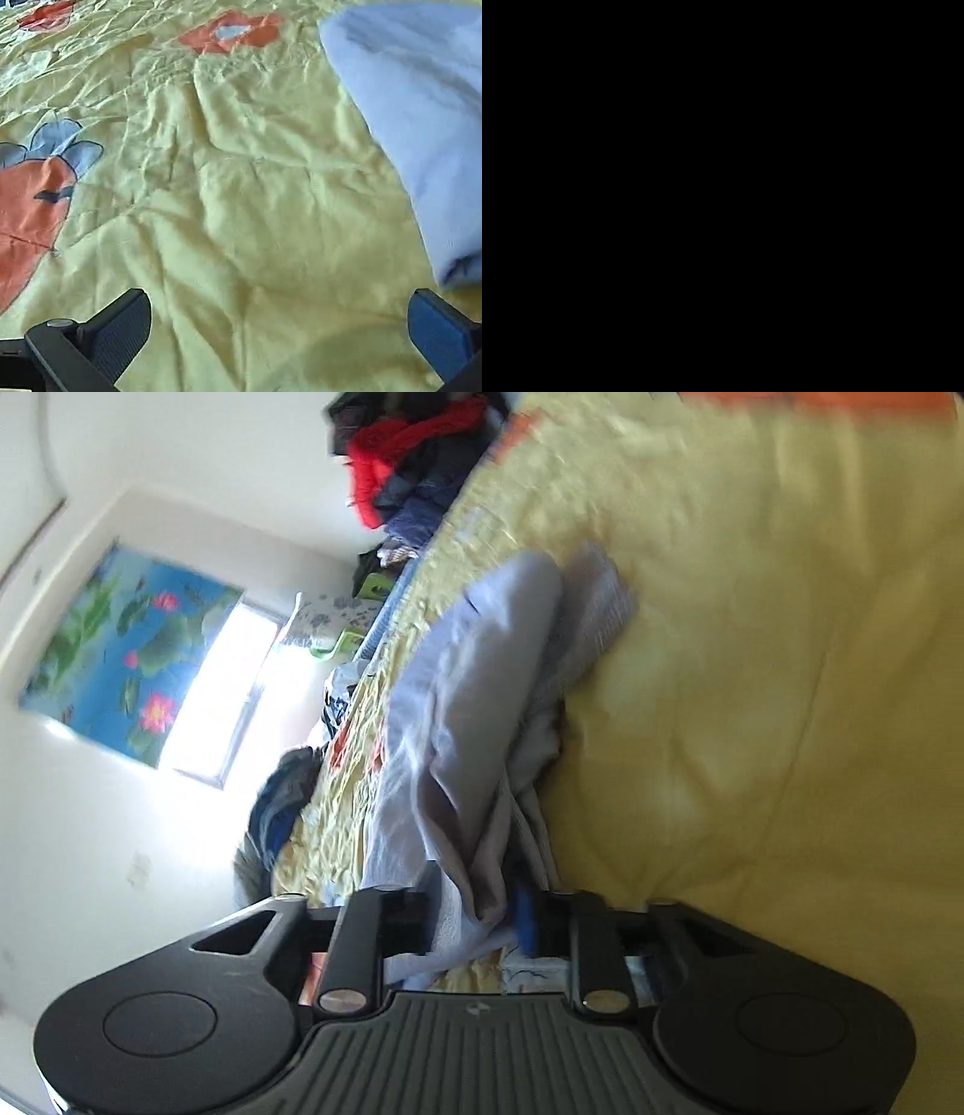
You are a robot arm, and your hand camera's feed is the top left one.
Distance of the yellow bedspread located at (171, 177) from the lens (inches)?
about 10.2in
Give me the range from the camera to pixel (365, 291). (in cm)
about 17.7cm
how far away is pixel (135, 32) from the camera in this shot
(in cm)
about 45.8cm
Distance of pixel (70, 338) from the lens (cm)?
about 9.9cm
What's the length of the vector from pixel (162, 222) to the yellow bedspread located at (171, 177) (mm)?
about 37mm
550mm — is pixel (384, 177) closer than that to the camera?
yes
